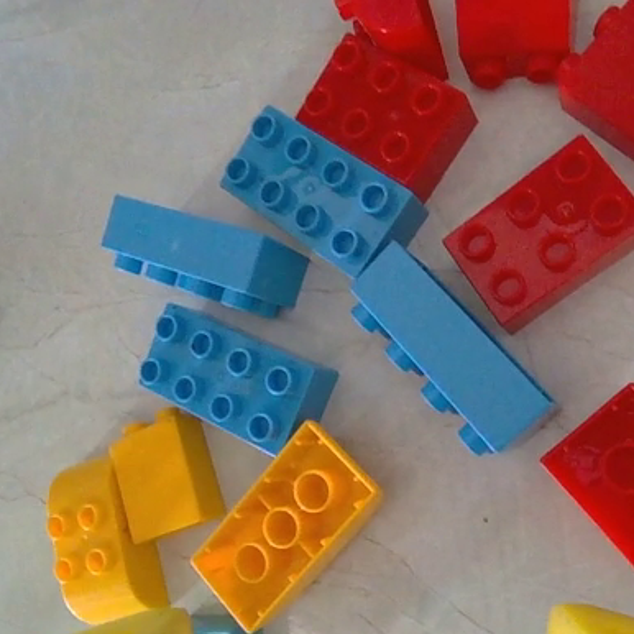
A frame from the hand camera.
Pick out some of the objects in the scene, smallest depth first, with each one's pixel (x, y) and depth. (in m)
blue toy brick: [470, 375], 0.170 m
red toy brick: [498, 40], 0.187 m
red toy brick: [401, 120], 0.196 m
yellow toy brick: [312, 496], 0.201 m
blue toy brick: [235, 266], 0.201 m
blue toy brick: [337, 206], 0.202 m
blue toy brick: [257, 391], 0.209 m
yellow toy brick: [166, 480], 0.226 m
yellow toy brick: [102, 575], 0.229 m

